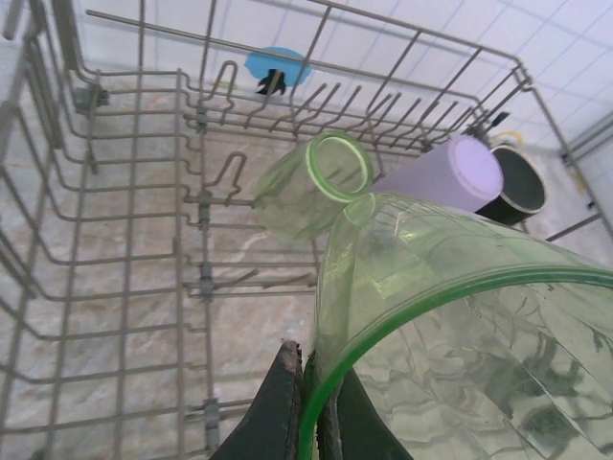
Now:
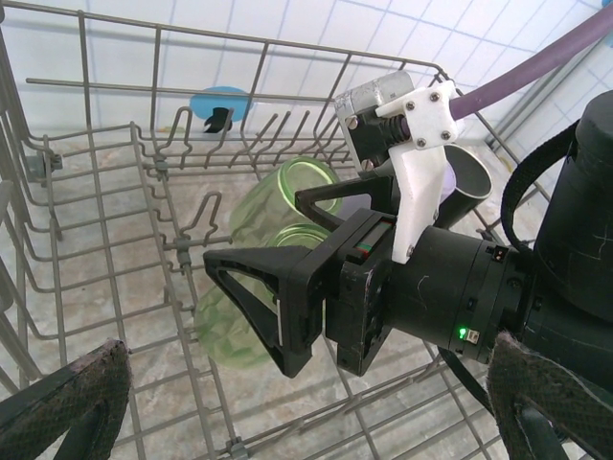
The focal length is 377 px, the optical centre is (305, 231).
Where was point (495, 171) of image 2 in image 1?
[561, 188]
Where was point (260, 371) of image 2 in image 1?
[255, 339]
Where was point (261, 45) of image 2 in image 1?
[324, 8]
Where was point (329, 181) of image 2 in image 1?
[363, 163]
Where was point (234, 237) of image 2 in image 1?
[256, 203]
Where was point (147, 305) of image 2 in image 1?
[160, 252]
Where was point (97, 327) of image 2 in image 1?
[109, 262]
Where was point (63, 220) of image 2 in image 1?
[101, 155]
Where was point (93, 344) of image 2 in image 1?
[104, 278]
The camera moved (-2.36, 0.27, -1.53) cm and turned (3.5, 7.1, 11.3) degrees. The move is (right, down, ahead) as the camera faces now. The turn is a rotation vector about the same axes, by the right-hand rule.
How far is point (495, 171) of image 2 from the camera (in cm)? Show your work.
Same point in image 1: (561, 188)
Lens distortion: small
Without the rotation = (561, 188) rotated by (-3.5, -7.1, -11.3) degrees = (486, 172)
Shift in x = 486 - 495 = -9 px, too small to triangulate
Estimated depth: about 74.7 cm
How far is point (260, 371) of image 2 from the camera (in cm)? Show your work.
Same point in image 1: (255, 339)
Lens distortion: small
Without the rotation = (255, 339) rotated by (-3.5, -7.1, -11.3) degrees = (231, 380)
Shift in x = 231 - 260 = -29 px
Pixels from centre = 231 - 305 = -74 px
Depth = (focal length * move right - pixels from centre * move ahead) / shift = (377 * (-2.36) - (-74) * (-1.53)) / (-29) = (-889.72 - 113.22) / (-29) = -1002.94 / (-29) = 34.6 cm
